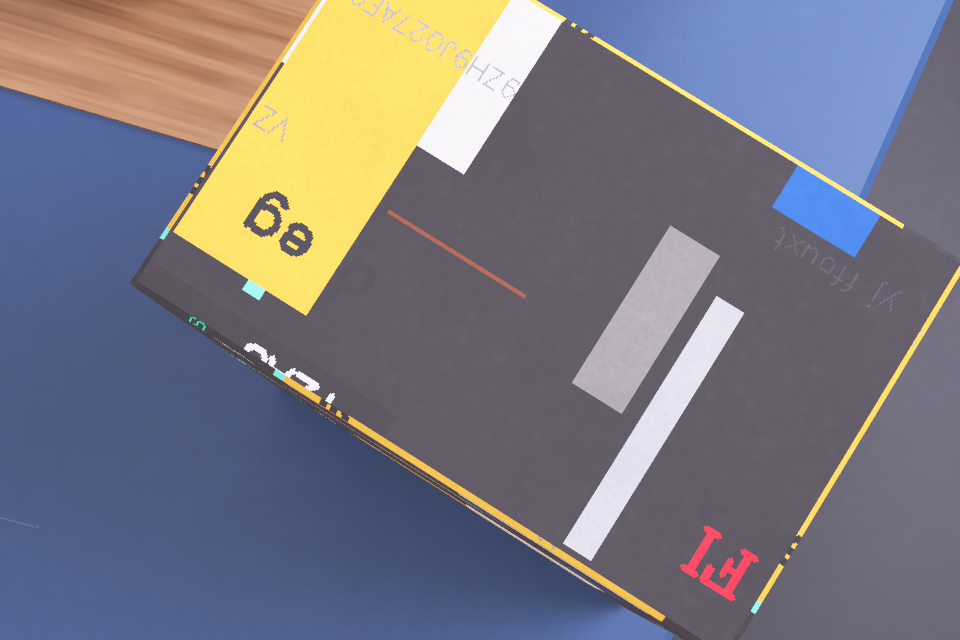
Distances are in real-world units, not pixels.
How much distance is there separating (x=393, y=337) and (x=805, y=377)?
54 millimetres

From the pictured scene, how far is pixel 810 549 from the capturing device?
1.202 metres

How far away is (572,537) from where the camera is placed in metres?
0.227

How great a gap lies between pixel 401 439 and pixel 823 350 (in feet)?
0.186

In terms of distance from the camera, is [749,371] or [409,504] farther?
[409,504]

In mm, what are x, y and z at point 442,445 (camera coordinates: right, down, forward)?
(-5, 16, 229)

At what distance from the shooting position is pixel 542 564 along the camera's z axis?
0.393m

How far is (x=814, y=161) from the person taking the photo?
0.404 meters

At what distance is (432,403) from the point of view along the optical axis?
9.04 inches

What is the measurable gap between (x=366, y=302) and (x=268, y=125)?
0.090 ft

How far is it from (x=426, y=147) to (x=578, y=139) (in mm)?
20

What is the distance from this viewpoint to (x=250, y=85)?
405mm

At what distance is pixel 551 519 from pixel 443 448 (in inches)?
0.66

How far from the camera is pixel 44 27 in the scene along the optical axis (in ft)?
1.335

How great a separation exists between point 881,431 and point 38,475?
90.0cm

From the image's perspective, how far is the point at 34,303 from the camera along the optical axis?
401 mm

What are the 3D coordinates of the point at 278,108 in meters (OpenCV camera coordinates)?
(-0.027, -0.028, 0.235)

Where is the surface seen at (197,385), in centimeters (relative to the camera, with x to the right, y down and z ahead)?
(-6.4, 1.5, 39.9)

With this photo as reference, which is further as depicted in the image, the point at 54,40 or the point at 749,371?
the point at 54,40

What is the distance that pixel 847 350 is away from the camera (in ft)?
0.756
